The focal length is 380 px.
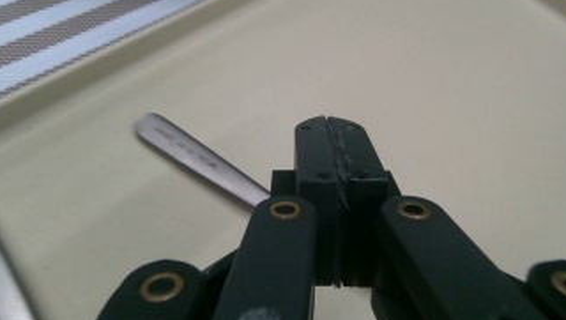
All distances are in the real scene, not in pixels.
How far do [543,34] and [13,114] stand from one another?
0.299 m

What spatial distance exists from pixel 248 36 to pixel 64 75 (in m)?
0.086

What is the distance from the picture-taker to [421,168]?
174mm

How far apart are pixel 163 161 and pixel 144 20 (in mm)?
82

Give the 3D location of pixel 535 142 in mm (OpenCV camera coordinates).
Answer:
(131, -9, 198)

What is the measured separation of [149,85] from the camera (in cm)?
16.5

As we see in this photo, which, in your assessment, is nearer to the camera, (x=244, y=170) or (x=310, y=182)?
(x=310, y=182)

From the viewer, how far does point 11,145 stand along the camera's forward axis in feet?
0.460

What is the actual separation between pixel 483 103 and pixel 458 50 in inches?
1.52

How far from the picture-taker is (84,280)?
124 mm

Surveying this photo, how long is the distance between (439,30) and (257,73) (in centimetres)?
12.2

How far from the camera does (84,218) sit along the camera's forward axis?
133mm

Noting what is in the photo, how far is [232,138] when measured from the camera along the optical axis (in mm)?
161

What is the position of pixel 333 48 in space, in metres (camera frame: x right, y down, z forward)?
(0.027, -0.059, 0.201)

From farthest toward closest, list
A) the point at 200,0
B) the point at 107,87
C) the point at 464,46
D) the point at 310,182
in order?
the point at 464,46, the point at 200,0, the point at 107,87, the point at 310,182

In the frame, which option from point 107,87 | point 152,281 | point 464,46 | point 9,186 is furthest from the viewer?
point 464,46

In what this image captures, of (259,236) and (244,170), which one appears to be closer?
(259,236)

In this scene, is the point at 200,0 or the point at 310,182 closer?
the point at 310,182

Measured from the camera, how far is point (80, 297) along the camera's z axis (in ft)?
0.399

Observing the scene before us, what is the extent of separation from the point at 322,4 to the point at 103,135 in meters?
0.140

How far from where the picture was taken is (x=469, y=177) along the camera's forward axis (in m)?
0.177

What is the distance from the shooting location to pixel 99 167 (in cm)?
14.3

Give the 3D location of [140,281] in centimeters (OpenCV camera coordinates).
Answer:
(-2.2, 1.9, 6.0)
